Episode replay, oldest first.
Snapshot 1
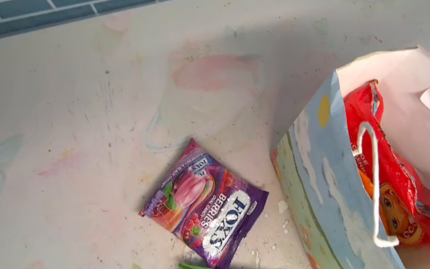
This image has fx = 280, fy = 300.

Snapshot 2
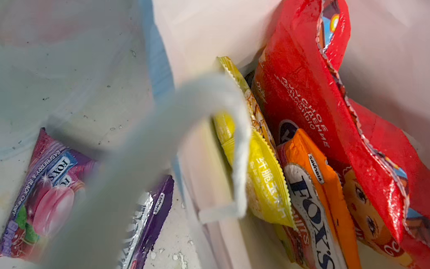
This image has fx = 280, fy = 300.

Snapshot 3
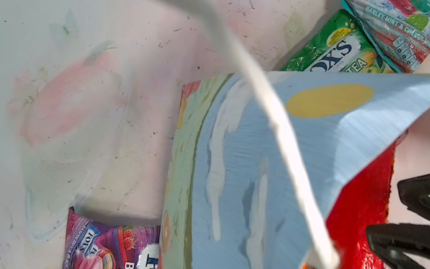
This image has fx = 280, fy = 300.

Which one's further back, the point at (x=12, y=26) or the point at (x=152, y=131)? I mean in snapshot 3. The point at (x=12, y=26) lies farther out.
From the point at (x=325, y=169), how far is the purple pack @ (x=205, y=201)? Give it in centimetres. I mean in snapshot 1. 21.8 centimetres or so.
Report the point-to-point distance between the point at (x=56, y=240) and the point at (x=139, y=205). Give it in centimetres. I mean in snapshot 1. Just about 12.0 centimetres.
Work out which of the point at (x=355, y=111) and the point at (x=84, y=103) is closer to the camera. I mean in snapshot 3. The point at (x=355, y=111), it seems.
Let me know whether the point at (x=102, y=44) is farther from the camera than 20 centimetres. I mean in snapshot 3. yes
